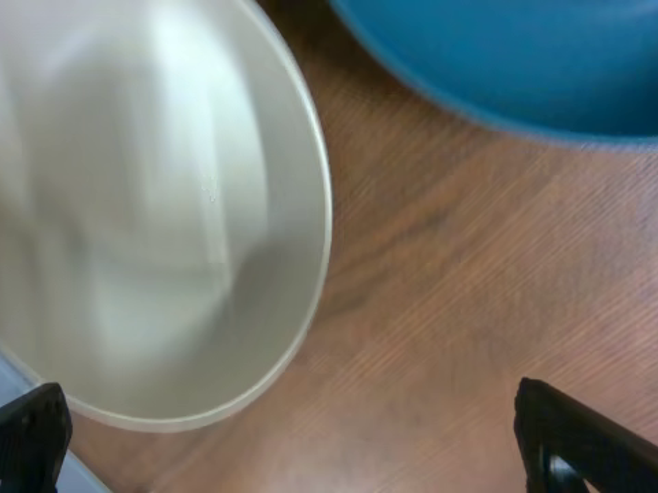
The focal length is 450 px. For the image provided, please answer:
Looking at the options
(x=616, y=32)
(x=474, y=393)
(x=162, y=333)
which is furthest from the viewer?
(x=162, y=333)

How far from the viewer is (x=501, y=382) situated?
0.20 meters

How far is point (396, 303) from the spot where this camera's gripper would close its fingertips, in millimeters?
115

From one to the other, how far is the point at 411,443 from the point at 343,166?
0.13m

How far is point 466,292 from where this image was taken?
0.19 m

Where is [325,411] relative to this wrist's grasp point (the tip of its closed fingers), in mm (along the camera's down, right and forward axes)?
(48, 8, 130)

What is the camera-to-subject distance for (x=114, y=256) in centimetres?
23.1

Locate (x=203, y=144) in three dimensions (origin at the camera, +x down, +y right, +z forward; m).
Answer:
(-0.048, -0.059, 0.202)

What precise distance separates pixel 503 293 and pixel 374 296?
0.172ft

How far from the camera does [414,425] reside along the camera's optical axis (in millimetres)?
214

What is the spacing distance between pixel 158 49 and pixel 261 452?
21.1cm

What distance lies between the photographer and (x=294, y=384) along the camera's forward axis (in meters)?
0.23

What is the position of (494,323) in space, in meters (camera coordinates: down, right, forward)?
(0.032, 0.068, 0.194)

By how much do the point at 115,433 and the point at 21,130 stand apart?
0.613ft

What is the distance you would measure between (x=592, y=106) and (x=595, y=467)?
131 mm

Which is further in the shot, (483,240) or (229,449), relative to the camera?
(229,449)

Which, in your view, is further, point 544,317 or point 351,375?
point 351,375

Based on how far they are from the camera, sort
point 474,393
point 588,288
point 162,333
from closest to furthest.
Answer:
point 588,288, point 474,393, point 162,333

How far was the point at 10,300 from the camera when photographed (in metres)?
0.21

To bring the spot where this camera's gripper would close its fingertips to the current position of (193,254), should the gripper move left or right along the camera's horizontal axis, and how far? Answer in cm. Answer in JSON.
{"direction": "left", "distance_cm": 5.8}

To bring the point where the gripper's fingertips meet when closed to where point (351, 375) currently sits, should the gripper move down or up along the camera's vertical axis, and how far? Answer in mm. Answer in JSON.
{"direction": "down", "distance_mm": 28}

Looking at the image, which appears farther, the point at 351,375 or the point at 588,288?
the point at 351,375

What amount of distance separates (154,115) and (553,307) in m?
0.19

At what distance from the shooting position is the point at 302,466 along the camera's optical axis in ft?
0.77

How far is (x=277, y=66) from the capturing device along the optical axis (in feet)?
0.47

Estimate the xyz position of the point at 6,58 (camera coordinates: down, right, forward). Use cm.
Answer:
(-8.5, -14.5, 18.3)

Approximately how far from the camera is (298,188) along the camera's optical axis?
18.7 centimetres
